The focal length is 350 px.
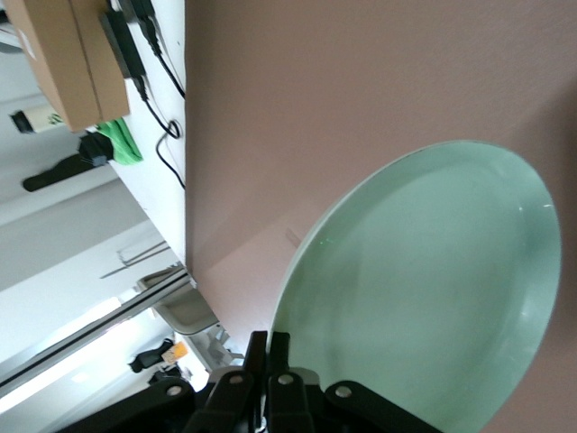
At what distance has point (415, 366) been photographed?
0.205m

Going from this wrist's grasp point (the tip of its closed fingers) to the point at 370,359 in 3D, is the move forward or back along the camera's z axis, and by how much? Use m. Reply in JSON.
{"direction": "forward", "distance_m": 0.026}

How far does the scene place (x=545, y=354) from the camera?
0.274 m

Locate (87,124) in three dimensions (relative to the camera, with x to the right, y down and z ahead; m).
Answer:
(-0.430, -0.202, 0.733)

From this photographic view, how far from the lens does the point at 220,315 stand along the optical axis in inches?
41.24

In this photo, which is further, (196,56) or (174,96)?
(174,96)

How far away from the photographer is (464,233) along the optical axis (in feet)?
0.606

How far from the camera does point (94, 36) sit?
0.605 metres

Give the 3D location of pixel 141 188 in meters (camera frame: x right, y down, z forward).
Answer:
(-0.447, -0.096, 1.037)

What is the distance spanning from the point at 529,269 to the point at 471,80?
122 millimetres

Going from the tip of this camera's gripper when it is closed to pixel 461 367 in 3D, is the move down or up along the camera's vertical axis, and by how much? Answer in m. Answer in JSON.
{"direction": "down", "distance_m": 0.030}

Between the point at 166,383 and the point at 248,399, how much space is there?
27mm

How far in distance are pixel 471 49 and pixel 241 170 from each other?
35.2 centimetres

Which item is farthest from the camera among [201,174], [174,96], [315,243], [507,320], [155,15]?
[201,174]

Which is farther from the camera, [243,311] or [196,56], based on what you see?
[243,311]

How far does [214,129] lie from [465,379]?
0.441 meters

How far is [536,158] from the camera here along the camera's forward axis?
0.214m

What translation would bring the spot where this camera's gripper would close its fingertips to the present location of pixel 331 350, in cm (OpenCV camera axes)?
(3.1, 0.3, 1.2)

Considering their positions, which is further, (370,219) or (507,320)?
(507,320)

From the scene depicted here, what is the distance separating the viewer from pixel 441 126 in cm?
25.1

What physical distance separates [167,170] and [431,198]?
703mm

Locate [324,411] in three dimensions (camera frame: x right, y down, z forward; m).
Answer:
(0.010, 0.059, 0.108)

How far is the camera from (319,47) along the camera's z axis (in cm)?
29.9

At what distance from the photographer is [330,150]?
350 millimetres

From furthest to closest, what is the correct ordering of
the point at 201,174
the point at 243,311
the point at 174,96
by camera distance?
1. the point at 243,311
2. the point at 201,174
3. the point at 174,96

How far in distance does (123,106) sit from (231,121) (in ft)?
1.365

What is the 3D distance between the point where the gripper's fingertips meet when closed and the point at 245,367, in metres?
0.038
